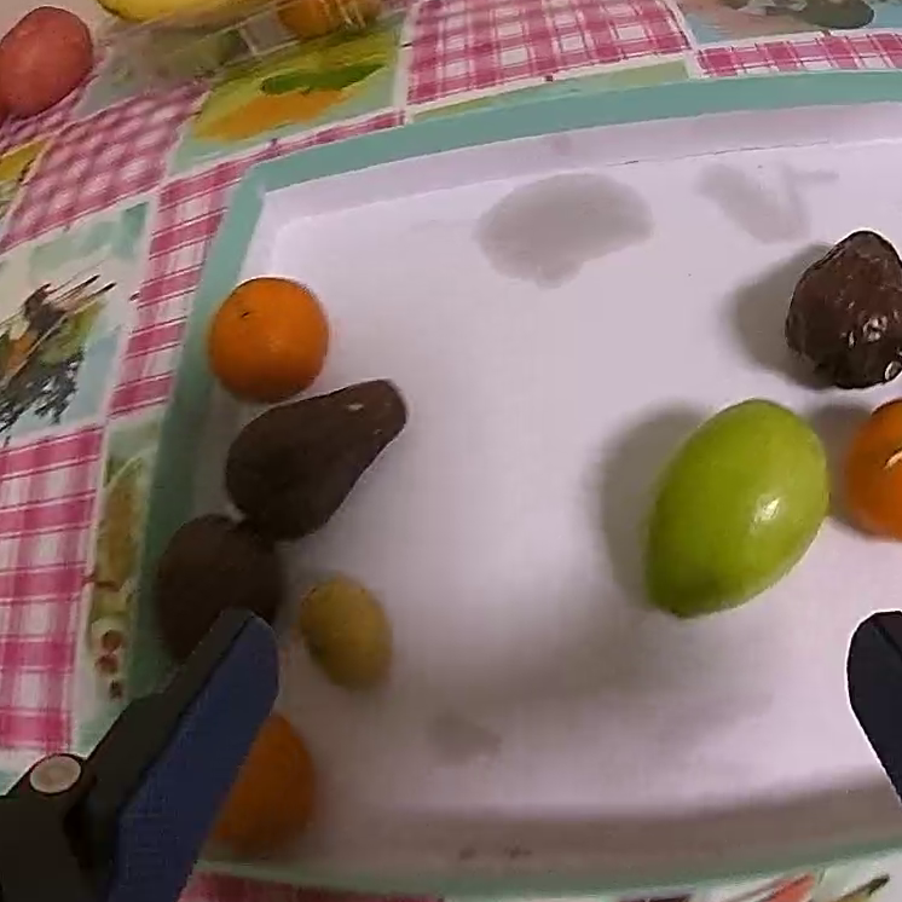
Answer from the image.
Question: Scanning the image column by column from left to right, which do you reach first, the dark brown pear-shaped fruit at [311, 457] or the dark brown wrinkled fruit at [853, 310]?
A: the dark brown wrinkled fruit
B: the dark brown pear-shaped fruit
Answer: B

Question: Camera's view: is rightward or leftward the way to push the large green oval fruit at [738, 509] so it ends up touching the small olive-brown round fruit at [347, 630]?
A: rightward
B: leftward
Answer: B

Question: Sweeping a vertical line from the image's left edge toward its right, would it reach the small olive-brown round fruit at [347, 630] before the dark brown wrinkled fruit at [853, 310]?
A: no
B: yes
Answer: B

Question: To bring the large green oval fruit at [738, 509] toward the dark brown pear-shaped fruit at [311, 457], should the gripper drag it leftward in the image?
A: yes
B: no
Answer: A

Question: To retreat from the small orange tangerine at [269, 336], should a gripper at the image's centre head left or right in the picture?
A: left
B: right
Answer: B

